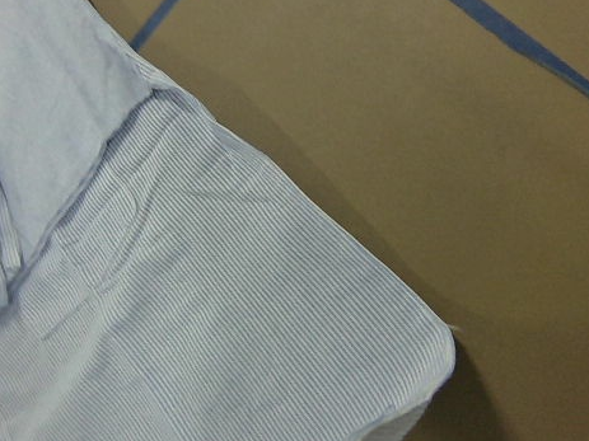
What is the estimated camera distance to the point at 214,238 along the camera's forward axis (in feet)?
1.125

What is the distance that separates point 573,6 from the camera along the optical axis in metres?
0.277

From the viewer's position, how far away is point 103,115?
384 mm

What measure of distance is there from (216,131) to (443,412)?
19.7cm

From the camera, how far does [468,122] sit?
29.2cm

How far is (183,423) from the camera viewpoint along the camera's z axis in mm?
334

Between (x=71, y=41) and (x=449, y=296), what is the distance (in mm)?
303

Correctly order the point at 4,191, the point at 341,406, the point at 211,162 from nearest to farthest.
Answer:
the point at 341,406, the point at 211,162, the point at 4,191

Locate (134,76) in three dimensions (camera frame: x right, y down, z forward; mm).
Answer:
(-103, -93, 373)

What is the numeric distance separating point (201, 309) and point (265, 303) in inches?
1.63

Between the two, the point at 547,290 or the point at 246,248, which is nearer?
the point at 547,290

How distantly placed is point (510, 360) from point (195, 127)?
21.7 centimetres

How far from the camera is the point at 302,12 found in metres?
0.337

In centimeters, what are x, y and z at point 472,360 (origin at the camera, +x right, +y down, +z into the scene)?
(8.3, 6.5, 27.9)

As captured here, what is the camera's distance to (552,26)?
0.280m

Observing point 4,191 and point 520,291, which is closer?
point 520,291

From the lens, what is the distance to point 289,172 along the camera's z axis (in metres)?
0.330

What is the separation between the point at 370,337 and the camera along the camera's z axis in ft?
0.977

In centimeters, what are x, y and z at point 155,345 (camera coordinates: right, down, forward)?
(-8.1, 7.3, 34.8)

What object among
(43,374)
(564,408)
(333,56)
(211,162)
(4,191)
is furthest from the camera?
(4,191)

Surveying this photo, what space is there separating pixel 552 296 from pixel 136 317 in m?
0.228

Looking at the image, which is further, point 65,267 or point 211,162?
point 65,267

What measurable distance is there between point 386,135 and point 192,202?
0.403 feet
